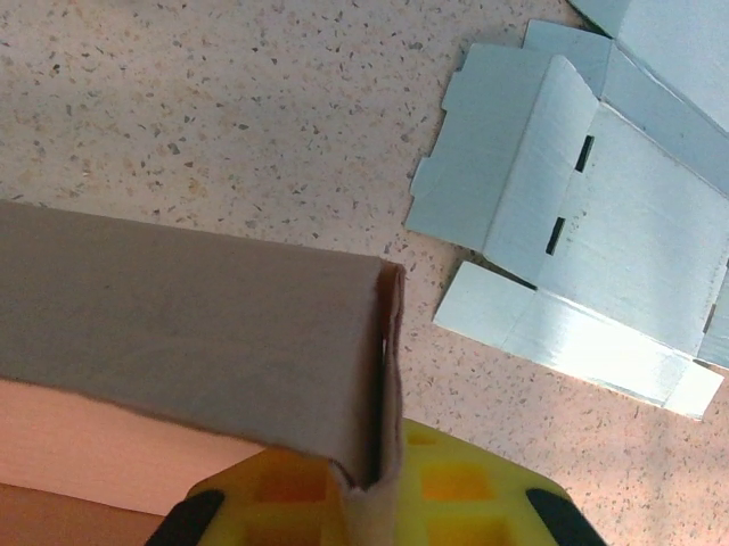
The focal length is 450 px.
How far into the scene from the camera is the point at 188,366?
0.065 m

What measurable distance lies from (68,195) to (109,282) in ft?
0.326

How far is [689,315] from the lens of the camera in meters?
0.274

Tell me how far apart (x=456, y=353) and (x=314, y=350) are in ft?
0.546

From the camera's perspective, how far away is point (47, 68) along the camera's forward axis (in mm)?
153

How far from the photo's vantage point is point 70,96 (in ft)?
0.512

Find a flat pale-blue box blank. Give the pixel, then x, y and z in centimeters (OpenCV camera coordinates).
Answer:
(592, 228), at (11.9, -2.6, 23.3)

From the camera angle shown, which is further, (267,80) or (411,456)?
(267,80)

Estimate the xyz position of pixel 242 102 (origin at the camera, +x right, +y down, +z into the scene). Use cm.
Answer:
(-5.0, -7.1, 17.9)

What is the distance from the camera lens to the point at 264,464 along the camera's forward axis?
0.234 feet

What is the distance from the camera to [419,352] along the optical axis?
0.216 metres

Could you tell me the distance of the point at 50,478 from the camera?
147 millimetres

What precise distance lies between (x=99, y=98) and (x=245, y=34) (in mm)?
61

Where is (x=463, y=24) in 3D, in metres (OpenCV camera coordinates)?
(0.048, -0.125, 0.219)

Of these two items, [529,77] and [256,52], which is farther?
[529,77]

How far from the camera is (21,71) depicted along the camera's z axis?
150 mm

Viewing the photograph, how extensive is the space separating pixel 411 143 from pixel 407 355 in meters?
0.100
